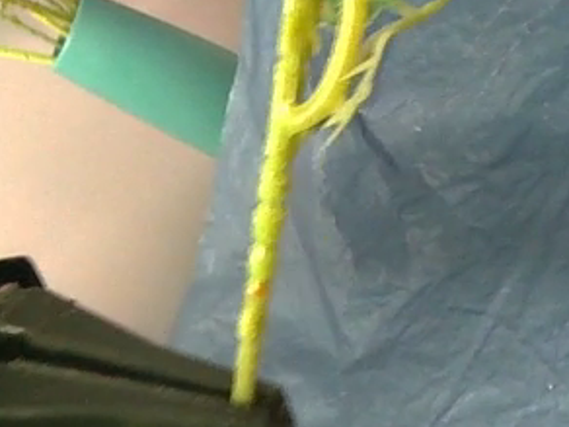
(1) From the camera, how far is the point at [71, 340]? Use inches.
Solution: Around 7.5 inches.
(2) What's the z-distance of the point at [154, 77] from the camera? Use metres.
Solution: Around 0.641 metres.
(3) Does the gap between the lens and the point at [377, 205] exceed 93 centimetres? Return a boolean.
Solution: False
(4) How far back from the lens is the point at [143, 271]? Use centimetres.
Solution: Around 80.4 centimetres.
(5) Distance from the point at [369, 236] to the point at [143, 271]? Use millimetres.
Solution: Around 380 millimetres.
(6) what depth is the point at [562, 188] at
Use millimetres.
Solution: Around 391 millimetres.
